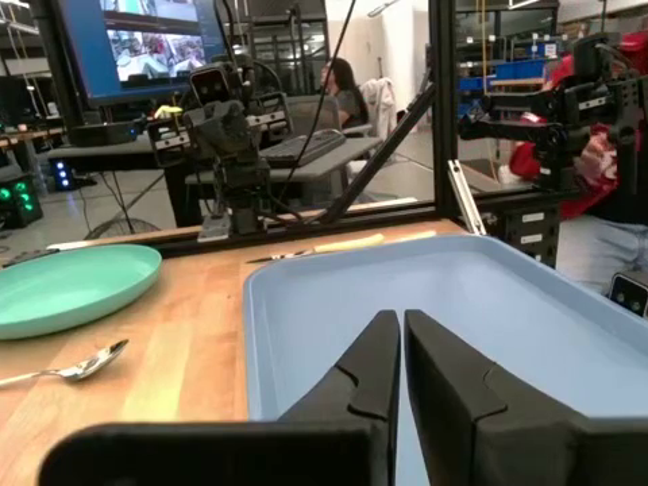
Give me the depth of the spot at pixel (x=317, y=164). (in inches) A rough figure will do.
45in
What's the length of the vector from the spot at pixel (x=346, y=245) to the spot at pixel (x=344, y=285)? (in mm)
152mm
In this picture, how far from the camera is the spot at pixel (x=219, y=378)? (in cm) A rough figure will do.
43cm
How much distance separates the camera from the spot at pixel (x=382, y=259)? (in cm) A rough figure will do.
63cm
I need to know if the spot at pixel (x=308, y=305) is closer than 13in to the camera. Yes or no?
no
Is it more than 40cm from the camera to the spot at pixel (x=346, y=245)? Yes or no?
yes
